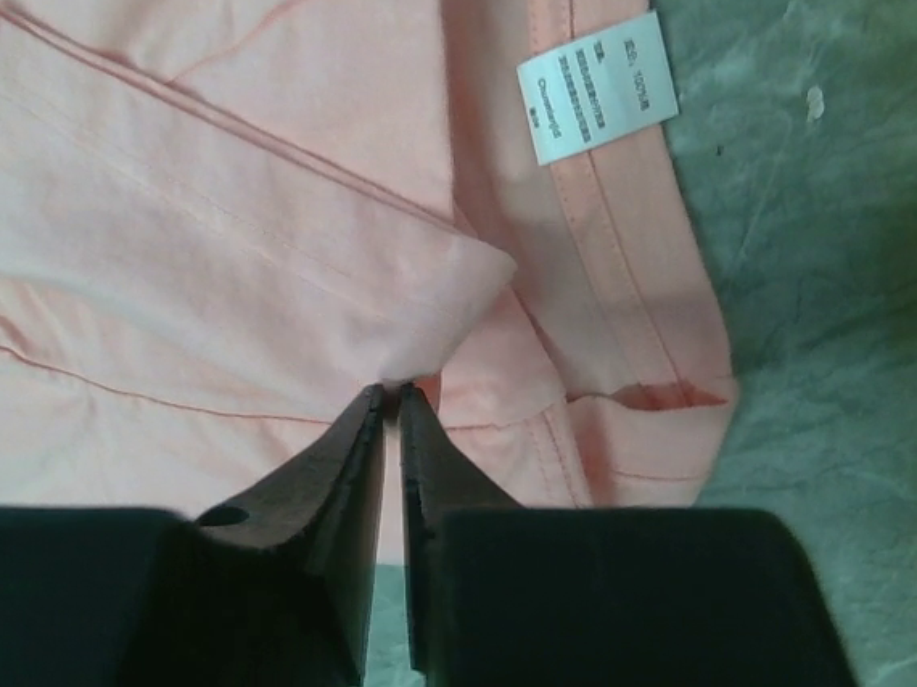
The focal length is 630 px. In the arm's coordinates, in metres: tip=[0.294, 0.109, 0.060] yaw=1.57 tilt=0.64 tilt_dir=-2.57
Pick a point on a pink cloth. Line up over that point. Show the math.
Pink cloth: at (217, 185)
Going straight down, the gripper lands at: (431, 361)
Offset right in the picture ≈ -0.072 m
Offset up in the picture ≈ 0.042 m
Picture right, in the arm's axes = (cos(yaw), sin(yaw)) = (cos(1.57), sin(1.57)) = (0.001, 1.000)
Picture up, in the arm's axes = (-sin(yaw), cos(yaw)) = (-1.000, 0.001)
Move = offset right × picture right + offset up × picture up = -0.072 × (0.001, 1.000) + 0.042 × (-1.000, 0.001) = (-0.042, -0.072) m
Goal = tip + move = (0.294, 0.109) + (-0.042, -0.072) = (0.252, 0.037) m
Distance to move = √((-0.042)² + (-0.072)²) = 0.083 m
Lined up before the move (within 0.02 m)? 0.083 ≥ 0.02, so no
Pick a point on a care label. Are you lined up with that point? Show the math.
Care label: at (600, 86)
Going straight down, the gripper lands at: (431, 361)
Offset right in the picture ≈ 0.036 m
Offset up in the picture ≈ 0.070 m
Picture right, in the arm's axes = (cos(yaw), sin(yaw)) = (cos(1.57), sin(1.57)) = (0.001, 1.000)
Picture up, in the arm's axes = (-sin(yaw), cos(yaw)) = (-1.000, 0.001)
Move = offset right × picture right + offset up × picture up = 0.036 × (0.001, 1.000) + 0.070 × (-1.000, 0.001) = (-0.070, 0.036) m
Goal = tip + move = (0.294, 0.109) + (-0.070, 0.036) = (0.224, 0.145) m
Distance to move = √((-0.070)² + 0.036²) = 0.079 m
Lined up (within 0.02 m)? 0.079 ≥ 0.02, so no
